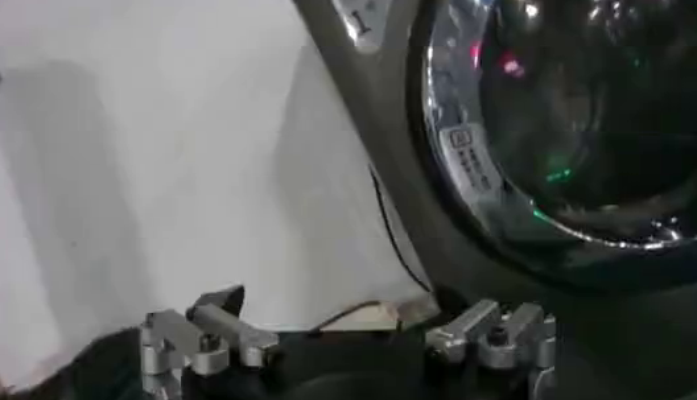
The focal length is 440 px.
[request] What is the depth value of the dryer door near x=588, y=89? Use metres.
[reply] approx. 0.596 metres
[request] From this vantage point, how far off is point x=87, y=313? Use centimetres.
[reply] approx. 151.4 centimetres
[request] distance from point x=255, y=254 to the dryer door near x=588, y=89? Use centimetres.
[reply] approx. 115.3 centimetres
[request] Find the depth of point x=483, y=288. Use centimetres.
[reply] approx. 65.6 centimetres
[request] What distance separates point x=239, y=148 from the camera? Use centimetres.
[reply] approx. 144.2 centimetres
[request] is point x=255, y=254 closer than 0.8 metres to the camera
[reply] no
